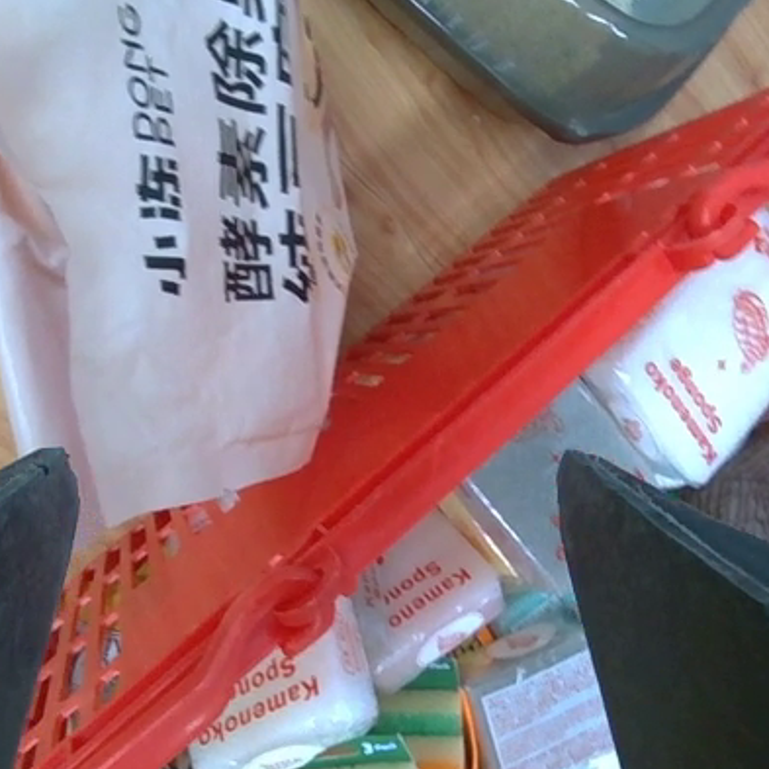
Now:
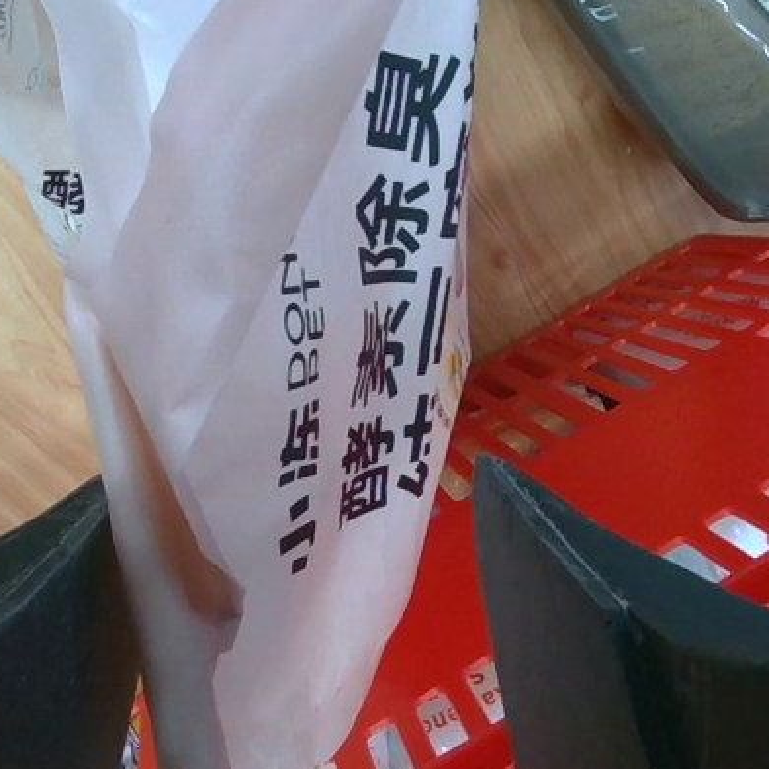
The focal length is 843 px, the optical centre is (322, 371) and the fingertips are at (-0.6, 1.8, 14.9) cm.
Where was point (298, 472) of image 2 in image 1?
[159, 211]
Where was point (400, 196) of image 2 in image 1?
[241, 42]
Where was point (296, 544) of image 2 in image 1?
[163, 268]
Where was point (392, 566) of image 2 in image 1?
[289, 355]
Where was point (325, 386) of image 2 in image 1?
[183, 159]
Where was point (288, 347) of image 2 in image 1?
[132, 104]
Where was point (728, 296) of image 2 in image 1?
[574, 196]
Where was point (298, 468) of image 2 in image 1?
[159, 208]
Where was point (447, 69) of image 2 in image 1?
out of view
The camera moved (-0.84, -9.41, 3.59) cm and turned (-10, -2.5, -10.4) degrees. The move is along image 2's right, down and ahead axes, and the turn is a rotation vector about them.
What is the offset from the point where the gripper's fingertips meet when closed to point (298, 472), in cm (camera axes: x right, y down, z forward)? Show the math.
In image 1: (159, 211)
Lens distortion: small
Without the rotation = (159, 211) rotated by (10, 2.5, 10.4) degrees = (236, 29)
Parallax in y = 29 − 472 = -443 px
Pixels from centre = 29 − 371 = -342 px
Depth = (focal length × move down − pixels from centre × move ahead) ÷ parallax = (843 × (-9.41) − (-342) × 3.59) ÷ (-443) = (-7932.63 − (-1227.78)) ÷ (-443) = -6704.85 ÷ (-443) = 15.1 cm
Right of the camera = (x − centre x) × depth ÷ focal length = (298 − 322) × 15.1 ÷ 843 = -0.4 cm
Down from the camera = (y − centre y) × depth ÷ focal length = (472 − 371) × 15.1 ÷ 843 = 1.8 cm
From the fingertips = (right, down, depth) − fingertips = (-0.4, 1.8, 15.1) − (-0.6, 1.8, 14.9) = (0.2, 0.0, 0.2) cm
Is that point where the fingertips would close? yes
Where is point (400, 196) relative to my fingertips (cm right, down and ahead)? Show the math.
In image 1: (241, 42)
Lens distortion: small
Without the rotation = (241, 42) rotated by (10, 2.5, 10.4) degrees = (352, -147)
Parallax in y = -147 − 196 = -343 px
Pixels from centre = -147 − 371 = -518 px
Depth = (focal length × move down − pixels from centre × move ahead) ÷ parallax = (843 × (-9.41) − (-518) × 3.59) ÷ (-343) = (-7932.63 − (-1859.62)) ÷ (-343) = -6073.01 ÷ (-343) = 17.7 cm
Right of the camera = (x − centre x) × depth ÷ focal length = (400 − 322) × 17.7 ÷ 843 = 1.6 cm
Down from the camera = (y − centre y) × depth ÷ focal length = (196 − 371) × 17.7 ÷ 843 = -3.7 cm
From the fingertips = (right, down, depth) − fingertips = (1.6, -3.7, 17.7) − (-0.6, 1.8, 14.9) = (2.2, -5.5, 2.8) cm
Is that point where the fingertips would close? no
